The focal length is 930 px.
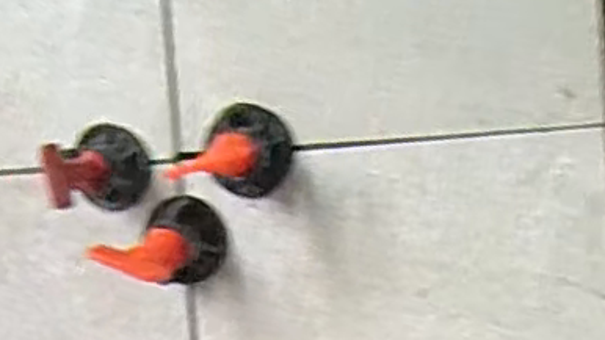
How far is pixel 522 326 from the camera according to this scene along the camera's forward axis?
1.045 feet

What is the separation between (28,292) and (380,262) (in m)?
0.141

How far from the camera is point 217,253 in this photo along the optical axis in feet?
1.124

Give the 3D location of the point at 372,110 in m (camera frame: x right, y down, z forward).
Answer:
(0.024, -0.021, 0.325)

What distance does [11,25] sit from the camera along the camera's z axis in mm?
354

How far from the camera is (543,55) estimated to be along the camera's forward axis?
1.024 ft

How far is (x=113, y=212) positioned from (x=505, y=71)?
15.1 cm

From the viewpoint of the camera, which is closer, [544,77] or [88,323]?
[544,77]

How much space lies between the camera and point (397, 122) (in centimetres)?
32.4

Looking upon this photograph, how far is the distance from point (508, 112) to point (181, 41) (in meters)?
0.119

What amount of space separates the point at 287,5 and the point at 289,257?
0.298ft

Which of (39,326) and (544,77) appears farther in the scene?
(39,326)

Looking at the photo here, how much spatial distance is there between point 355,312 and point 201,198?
2.73 inches

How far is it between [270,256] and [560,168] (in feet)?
0.343

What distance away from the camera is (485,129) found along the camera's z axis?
1.043ft

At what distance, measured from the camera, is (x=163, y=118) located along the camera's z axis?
34.1 cm

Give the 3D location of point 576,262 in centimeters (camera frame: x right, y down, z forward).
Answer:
(9.0, 3.1, 31.4)

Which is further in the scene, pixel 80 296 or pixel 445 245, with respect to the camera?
pixel 80 296

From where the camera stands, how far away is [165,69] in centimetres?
33.9

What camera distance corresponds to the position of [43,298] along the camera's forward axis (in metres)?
0.362

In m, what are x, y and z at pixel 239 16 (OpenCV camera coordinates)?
(-0.023, -0.055, 0.333)
